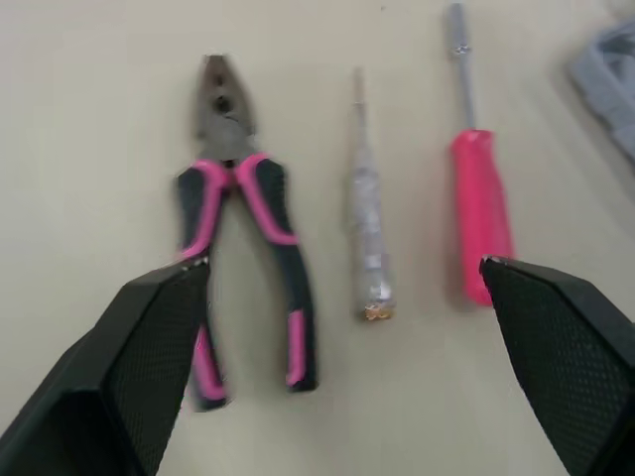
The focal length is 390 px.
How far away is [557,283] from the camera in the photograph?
0.242 ft

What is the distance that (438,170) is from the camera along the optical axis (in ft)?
0.674

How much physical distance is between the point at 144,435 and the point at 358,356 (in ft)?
0.383

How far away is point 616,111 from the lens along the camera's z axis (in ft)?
0.718

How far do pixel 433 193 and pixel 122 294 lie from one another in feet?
0.542

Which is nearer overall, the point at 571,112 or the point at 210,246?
the point at 210,246

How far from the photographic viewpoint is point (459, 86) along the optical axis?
0.226 m

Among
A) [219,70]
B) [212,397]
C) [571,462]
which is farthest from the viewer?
[219,70]

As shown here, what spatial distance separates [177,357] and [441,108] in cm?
19.7

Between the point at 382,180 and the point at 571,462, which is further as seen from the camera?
the point at 382,180

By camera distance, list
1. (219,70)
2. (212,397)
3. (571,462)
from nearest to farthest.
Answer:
(571,462) → (212,397) → (219,70)

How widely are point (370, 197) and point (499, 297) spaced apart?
10.1cm

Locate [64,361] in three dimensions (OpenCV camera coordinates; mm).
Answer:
(-38, 19, 60)

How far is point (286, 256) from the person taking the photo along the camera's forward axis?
0.158 meters

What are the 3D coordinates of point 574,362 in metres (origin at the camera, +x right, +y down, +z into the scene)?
(0.045, 0.022, 0.066)

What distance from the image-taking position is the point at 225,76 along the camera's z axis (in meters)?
0.184

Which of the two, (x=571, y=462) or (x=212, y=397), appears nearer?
(x=571, y=462)

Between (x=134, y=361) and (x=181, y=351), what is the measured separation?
0.066 ft

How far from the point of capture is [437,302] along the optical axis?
0.182 m

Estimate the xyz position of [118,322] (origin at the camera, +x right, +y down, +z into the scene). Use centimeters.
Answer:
(-3.2, 1.4, 6.4)

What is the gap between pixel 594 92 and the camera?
0.743 feet

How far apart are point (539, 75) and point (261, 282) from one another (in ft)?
0.701

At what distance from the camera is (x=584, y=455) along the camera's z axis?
0.210 ft
